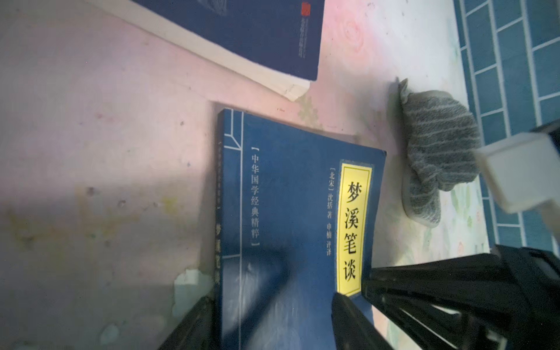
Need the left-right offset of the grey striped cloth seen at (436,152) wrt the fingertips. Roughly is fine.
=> right 0.17 m
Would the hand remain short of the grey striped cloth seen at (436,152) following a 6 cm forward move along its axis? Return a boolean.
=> true
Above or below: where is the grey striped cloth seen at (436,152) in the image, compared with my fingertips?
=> above
